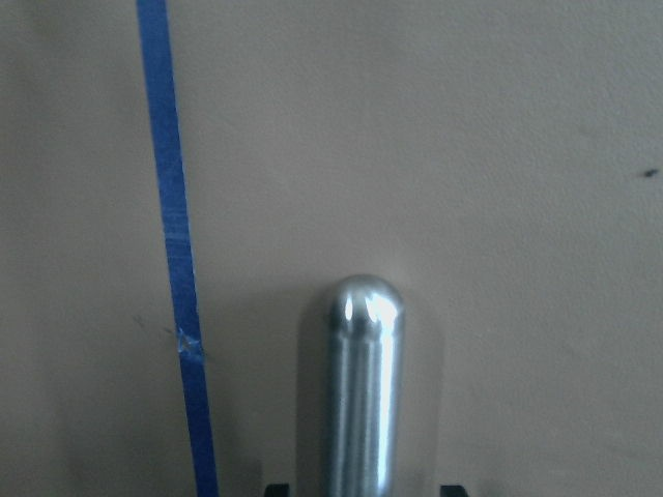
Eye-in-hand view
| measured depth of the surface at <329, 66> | 5.2 in |
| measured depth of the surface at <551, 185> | 5.1 in |
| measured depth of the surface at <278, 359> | 6.6 in |
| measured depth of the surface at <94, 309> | 7.1 in |
